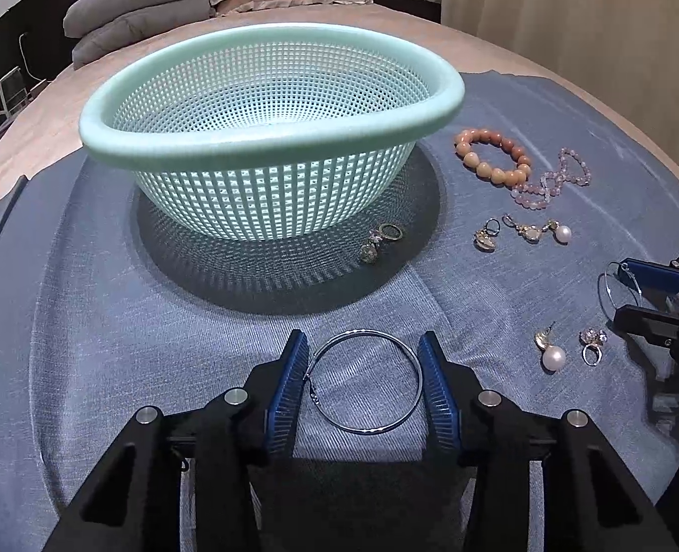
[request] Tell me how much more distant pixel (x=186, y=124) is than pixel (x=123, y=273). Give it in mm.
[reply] About 49 mm.
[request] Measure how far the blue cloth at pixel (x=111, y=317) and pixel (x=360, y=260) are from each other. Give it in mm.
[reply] About 130 mm.
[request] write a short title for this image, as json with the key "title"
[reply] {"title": "robot grippers sorting jewellery beside a basket"}
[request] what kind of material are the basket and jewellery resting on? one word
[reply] fabric
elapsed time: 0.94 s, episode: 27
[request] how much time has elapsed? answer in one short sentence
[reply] 0.94 s has elapsed.
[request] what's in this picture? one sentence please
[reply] a black and blue gripper holds a thin silver hoop over a blue cloth, with a mint-green mesh basket, some earrings and beaded jewellery around it, and part of another gripper holding a hoop at the right.
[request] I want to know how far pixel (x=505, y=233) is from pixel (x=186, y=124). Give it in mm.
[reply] About 231 mm.
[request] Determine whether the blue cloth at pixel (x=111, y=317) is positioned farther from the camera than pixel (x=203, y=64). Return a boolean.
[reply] False
